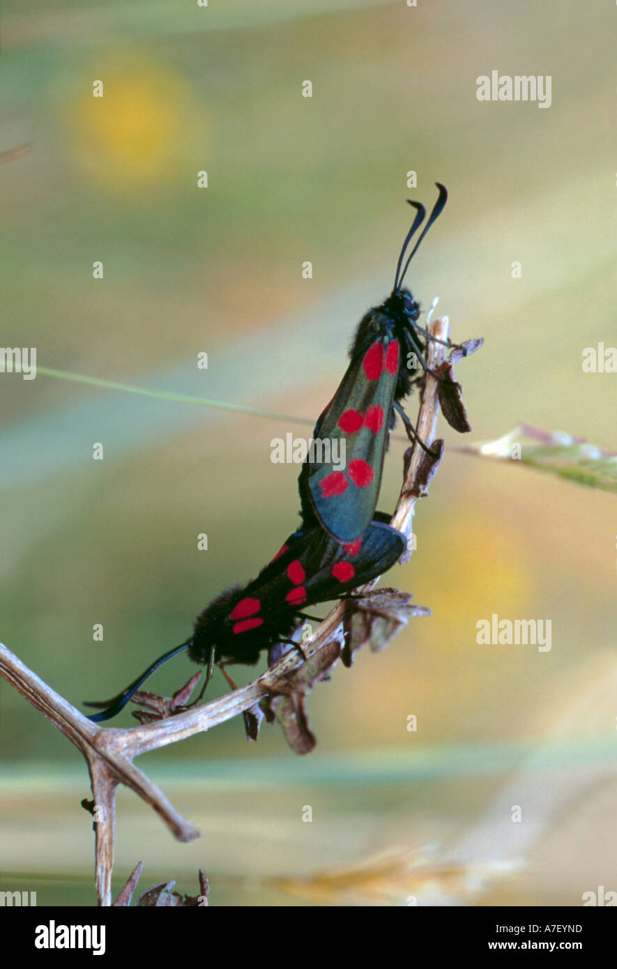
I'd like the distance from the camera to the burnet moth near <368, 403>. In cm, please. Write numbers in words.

eight centimetres

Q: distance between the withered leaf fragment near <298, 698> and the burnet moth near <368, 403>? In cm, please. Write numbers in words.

two centimetres

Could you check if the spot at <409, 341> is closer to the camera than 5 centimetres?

no

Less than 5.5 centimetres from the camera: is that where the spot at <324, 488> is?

no

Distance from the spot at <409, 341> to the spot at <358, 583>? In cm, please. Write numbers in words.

two centimetres

